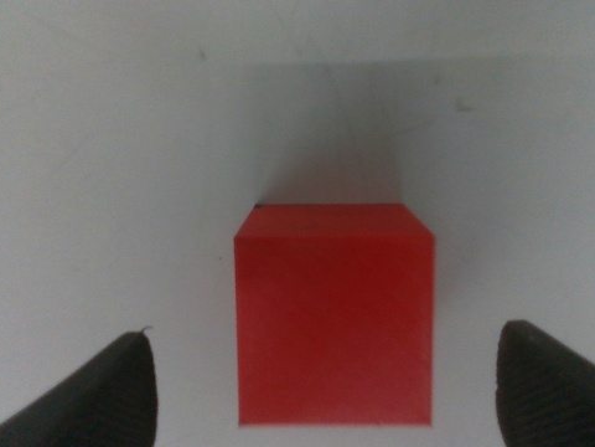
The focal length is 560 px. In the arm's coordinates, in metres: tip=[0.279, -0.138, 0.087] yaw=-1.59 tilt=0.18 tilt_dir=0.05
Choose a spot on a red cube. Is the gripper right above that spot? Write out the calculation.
Red cube: at (334, 314)
Going straight down, the gripper lands at: (331, 346)
Gap right in the picture ≈ 0.001 m
Gap up in the picture ≈ 0.008 m
Picture right, in the arm's axes = (cos(yaw), sin(yaw)) = (cos(-1.59), sin(-1.59)) = (-0.019, -1.000)
Picture up, in the arm's axes = (-sin(yaw), cos(yaw)) = (1.000, -0.019)
Move = gap right × picture right + gap up × picture up = 0.001 × (-0.019, -1.000) + 0.008 × (1.000, -0.019) = (0.008, -0.001) m
Target = tip + move = (0.279, -0.138) + (0.008, -0.001) = (0.287, -0.139) m
Length of the move = √(0.008² + (-0.001)²) = 0.008 m
Lined up (within 0.02 m)? 0.008 < 0.02, so yes
